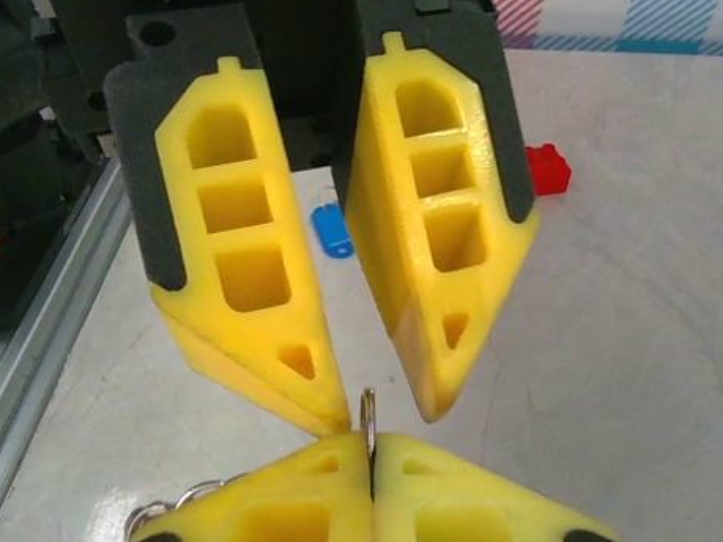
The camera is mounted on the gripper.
Which side of the blue tag seen at x=329, y=224, right or left from the camera's view, can a gripper come in from sideways with no risk of bumping the red block seen at x=550, y=169? left
If the red block seen at x=550, y=169 were spun around to face directly toward the blue tag seen at x=329, y=224, which side of the picture would it be facing, left or right? left
